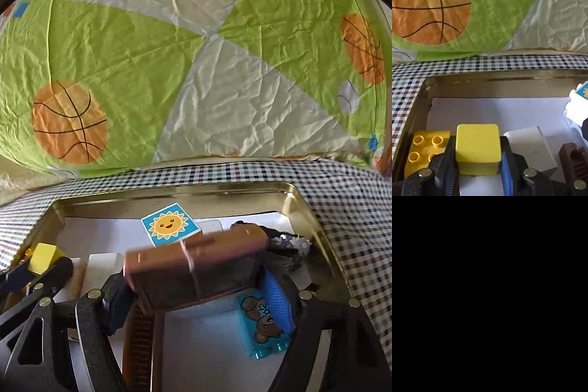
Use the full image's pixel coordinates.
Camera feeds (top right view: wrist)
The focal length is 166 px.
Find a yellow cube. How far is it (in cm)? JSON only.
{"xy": [478, 148], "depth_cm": 10.1}
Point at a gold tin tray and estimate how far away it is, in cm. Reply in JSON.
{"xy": [510, 76], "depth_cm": 18.7}
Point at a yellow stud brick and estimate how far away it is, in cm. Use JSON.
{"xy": [426, 148], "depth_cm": 11.6}
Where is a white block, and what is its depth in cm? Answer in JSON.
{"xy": [528, 145], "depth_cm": 13.5}
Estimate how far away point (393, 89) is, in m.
0.26
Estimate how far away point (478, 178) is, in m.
0.11
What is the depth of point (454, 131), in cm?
17.6
